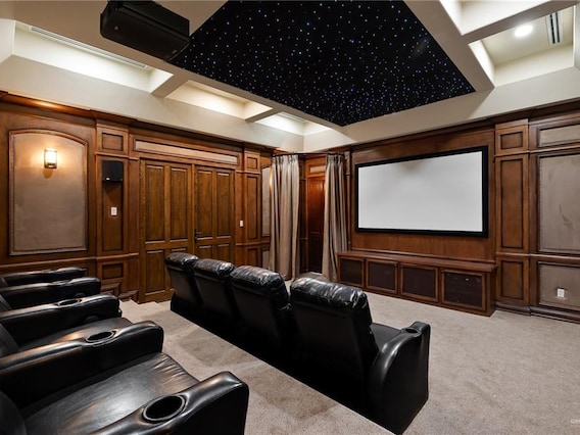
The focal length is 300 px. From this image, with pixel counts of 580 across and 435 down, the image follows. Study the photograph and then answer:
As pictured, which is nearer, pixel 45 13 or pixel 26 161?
pixel 45 13

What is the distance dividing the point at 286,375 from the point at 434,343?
69.1 inches

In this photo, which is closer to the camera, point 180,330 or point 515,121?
point 180,330

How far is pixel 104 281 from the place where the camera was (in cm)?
398

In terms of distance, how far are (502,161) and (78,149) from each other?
5.43 metres

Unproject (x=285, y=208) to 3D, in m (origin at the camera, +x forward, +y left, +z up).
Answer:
(5.85, 0.08, 0.17)

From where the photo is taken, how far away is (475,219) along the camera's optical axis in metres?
4.18

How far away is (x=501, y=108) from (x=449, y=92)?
0.67 meters

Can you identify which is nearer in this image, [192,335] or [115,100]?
[192,335]

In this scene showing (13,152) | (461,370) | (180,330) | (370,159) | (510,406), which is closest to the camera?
(510,406)

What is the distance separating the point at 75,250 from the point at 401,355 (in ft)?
12.9

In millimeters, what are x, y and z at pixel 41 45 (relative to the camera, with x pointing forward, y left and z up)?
(3409, 2703, 1877)

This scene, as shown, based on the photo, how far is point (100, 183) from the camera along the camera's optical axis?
13.0ft

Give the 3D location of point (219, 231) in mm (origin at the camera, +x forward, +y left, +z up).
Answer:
(5188, 1197, -232)

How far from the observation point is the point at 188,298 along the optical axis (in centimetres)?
305

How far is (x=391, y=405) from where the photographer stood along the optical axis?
165cm

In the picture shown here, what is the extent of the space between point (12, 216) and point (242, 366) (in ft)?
10.3

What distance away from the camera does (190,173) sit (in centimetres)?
482

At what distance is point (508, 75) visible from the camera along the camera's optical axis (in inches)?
147

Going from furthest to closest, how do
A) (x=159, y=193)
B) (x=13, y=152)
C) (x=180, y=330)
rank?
(x=159, y=193), (x=13, y=152), (x=180, y=330)

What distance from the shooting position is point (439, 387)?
2.21 m

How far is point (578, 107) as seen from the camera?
134 inches

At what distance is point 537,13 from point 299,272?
505cm
